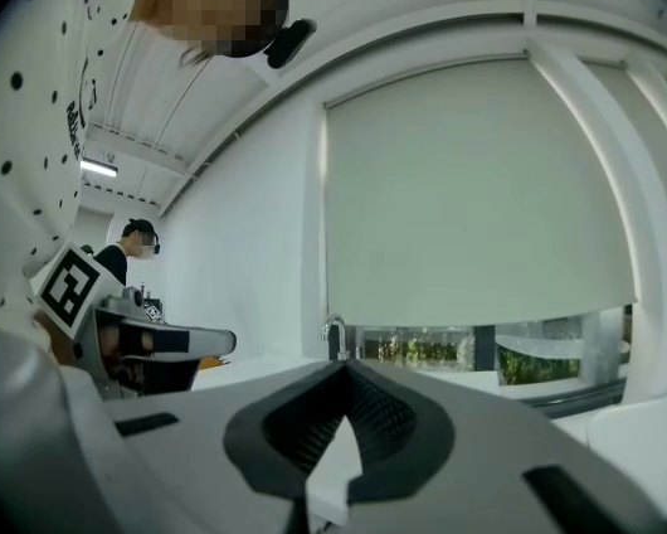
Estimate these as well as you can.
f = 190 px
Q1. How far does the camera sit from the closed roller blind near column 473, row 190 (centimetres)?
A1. It's about 65.9 cm away.

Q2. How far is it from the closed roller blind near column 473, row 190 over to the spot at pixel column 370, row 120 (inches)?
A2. Approximately 30.1 in.

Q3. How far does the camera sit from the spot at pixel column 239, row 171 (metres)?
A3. The spot at pixel column 239, row 171 sits about 1.386 m away.

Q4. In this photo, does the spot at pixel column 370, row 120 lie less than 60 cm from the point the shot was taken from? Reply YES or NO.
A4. NO.

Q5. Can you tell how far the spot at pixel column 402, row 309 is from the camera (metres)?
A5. 0.784 m.

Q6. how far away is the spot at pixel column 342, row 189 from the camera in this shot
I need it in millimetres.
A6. About 1026 mm.

